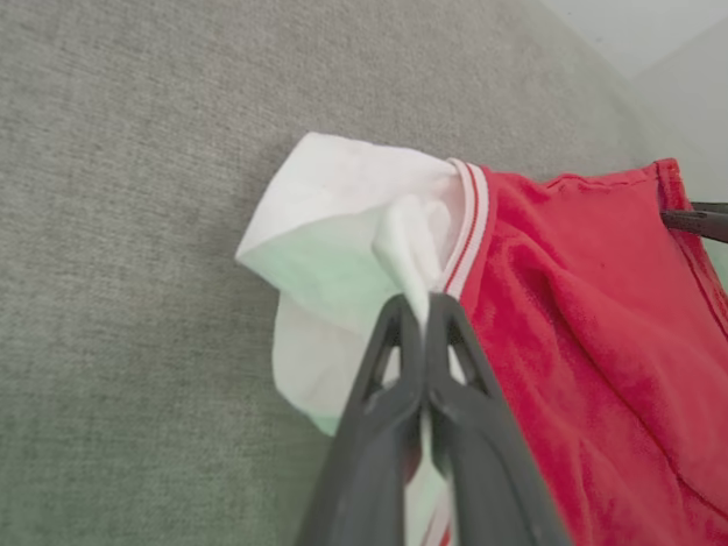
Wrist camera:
(1) Estimate how far from the lens point column 122, row 261 is. Roughly is fine.
Solution: 142mm
(2) How far are point column 381, row 367 and point column 122, row 261 from each other? Roughly is fine.
Solution: 80mm
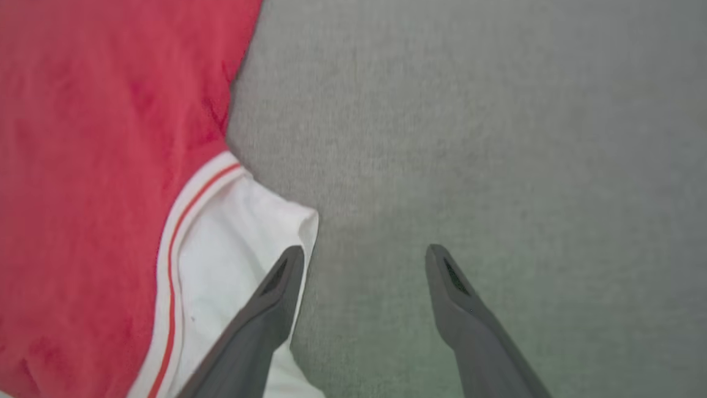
(3) Estimate how far from the lens point column 377, row 311 is. Roughly is fine.
Solution: 159mm
(4) How far are point column 175, row 267 and point column 277, row 174 from each other? Roughly is fine.
Solution: 76mm
